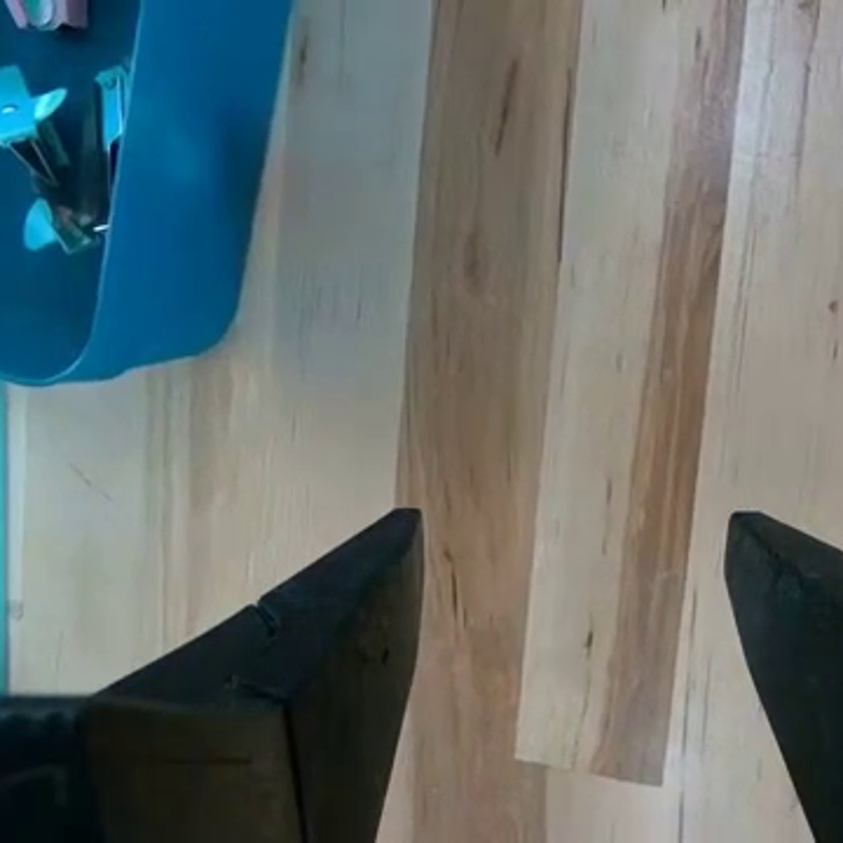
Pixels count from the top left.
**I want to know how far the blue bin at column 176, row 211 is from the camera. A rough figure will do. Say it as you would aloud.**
Twenty centimetres

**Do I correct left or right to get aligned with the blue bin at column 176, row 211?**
Left

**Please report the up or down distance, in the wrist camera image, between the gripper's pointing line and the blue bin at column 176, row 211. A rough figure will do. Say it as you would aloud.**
Four centimetres up

